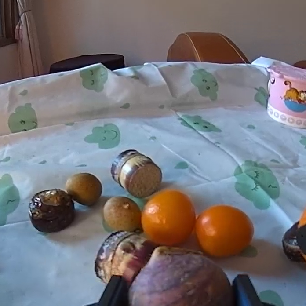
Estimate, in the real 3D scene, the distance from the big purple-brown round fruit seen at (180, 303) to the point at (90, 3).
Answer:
256.8 cm
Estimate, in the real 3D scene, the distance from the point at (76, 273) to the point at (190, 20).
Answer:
247.1 cm
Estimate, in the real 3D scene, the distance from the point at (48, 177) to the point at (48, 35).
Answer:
246.1 cm
